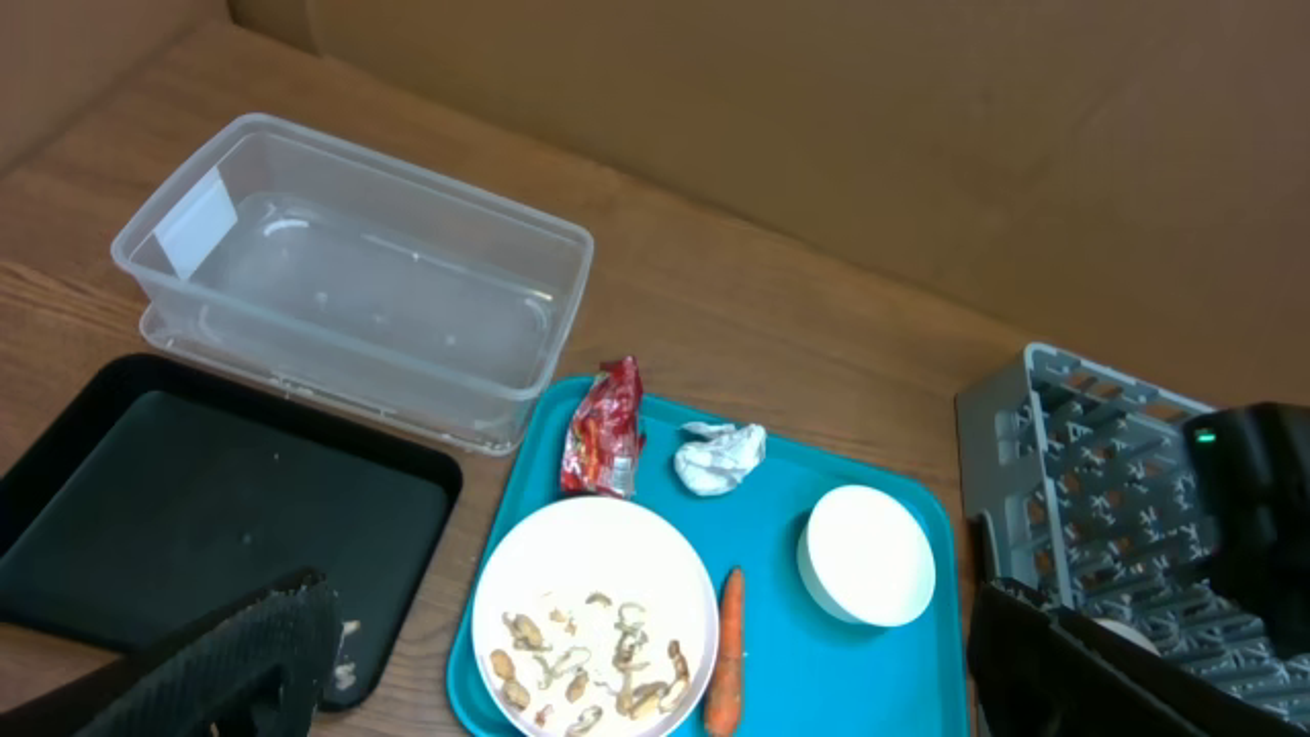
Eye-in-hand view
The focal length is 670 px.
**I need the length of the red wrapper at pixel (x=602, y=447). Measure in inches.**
About 4.6in.

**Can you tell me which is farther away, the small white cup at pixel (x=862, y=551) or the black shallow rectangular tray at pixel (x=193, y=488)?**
The small white cup.

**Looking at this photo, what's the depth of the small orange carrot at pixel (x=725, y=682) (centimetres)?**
About 48.8cm.

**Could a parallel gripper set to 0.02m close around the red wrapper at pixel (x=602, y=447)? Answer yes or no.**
No.

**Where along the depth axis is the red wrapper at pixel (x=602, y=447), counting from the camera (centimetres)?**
About 56.4cm.

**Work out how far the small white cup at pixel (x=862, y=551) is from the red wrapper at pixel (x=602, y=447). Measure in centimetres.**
About 23.9cm.

